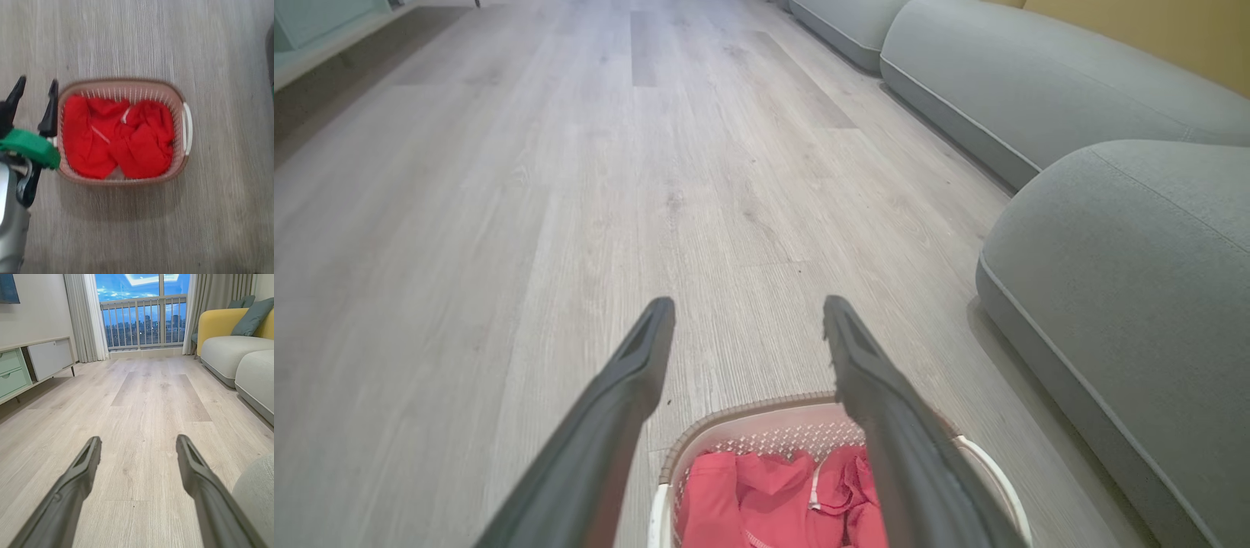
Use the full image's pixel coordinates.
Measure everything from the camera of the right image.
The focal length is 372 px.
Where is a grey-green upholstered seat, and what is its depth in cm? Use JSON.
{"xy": [1128, 258], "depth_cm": 43.2}
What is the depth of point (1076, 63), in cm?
88.7
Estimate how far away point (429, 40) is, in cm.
145.8
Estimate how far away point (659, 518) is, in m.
0.288
